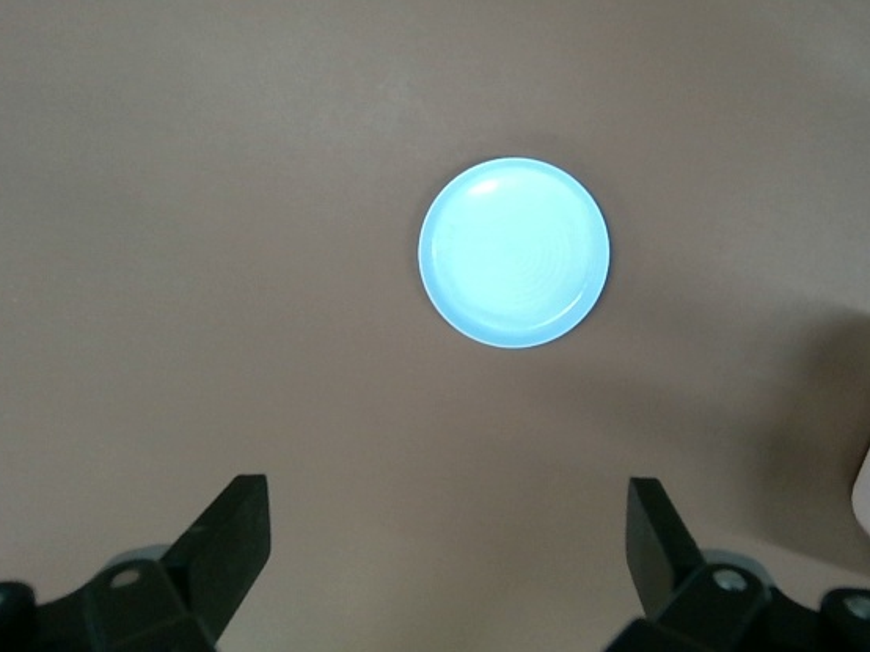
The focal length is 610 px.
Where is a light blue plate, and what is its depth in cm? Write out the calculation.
Pixel: (514, 250)
Opposite edges: (514, 157), (514, 347)
Span in the image = 347 − 157 = 190 px
True span ≈ 18.9 cm
Depth = focal length × true span ÷ span in the image = 610 × 18.9 ÷ 190 = 60.7 cm
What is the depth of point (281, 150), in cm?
62.2
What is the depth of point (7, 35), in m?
0.628
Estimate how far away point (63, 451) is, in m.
0.679
